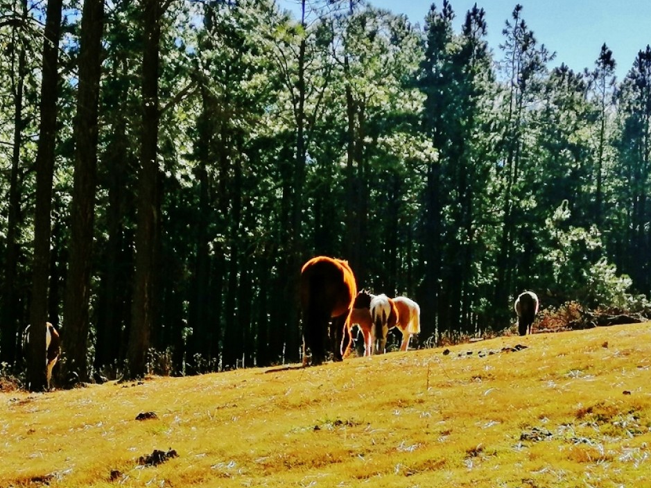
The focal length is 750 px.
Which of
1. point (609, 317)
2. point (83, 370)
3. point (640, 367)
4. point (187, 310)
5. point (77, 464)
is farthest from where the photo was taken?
point (187, 310)

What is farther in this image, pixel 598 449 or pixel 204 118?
pixel 204 118

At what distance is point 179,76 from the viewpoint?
105 ft

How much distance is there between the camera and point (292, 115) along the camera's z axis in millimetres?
37190

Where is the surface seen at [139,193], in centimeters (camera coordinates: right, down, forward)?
(-436, -118, 1751)

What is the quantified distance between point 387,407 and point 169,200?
3364cm

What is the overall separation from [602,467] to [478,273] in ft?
160

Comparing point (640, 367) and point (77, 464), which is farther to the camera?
point (640, 367)

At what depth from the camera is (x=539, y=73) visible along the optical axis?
57.4 m

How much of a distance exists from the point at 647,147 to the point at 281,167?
42259 millimetres

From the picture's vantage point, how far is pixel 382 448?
7185 millimetres

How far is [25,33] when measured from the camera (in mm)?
15991

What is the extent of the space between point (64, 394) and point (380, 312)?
798 centimetres

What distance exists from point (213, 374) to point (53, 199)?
60.9ft

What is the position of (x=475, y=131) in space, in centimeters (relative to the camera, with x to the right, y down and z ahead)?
(1021, -765, 5051)

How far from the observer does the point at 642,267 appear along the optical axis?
2818 inches

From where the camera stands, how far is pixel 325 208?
47301 millimetres

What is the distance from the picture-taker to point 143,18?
16.6 m

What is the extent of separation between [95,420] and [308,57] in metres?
27.2

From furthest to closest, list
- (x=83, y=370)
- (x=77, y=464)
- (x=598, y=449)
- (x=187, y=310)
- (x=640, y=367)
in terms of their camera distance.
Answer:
(x=187, y=310)
(x=83, y=370)
(x=640, y=367)
(x=77, y=464)
(x=598, y=449)

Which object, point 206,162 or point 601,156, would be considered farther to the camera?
point 601,156

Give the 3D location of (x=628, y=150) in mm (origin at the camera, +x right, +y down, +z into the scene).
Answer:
(28388, -8740, 69721)

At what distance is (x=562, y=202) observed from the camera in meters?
54.7
